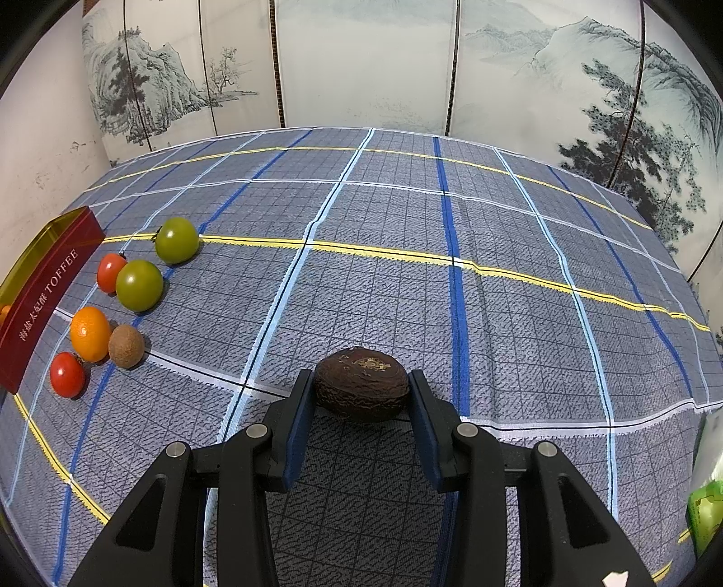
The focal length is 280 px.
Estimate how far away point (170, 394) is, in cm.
12.0
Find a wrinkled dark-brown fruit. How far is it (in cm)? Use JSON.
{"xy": [360, 384], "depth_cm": 10.2}
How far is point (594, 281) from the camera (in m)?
0.17
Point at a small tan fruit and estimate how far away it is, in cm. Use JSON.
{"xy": [126, 345], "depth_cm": 11.9}
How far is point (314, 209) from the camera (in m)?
0.23
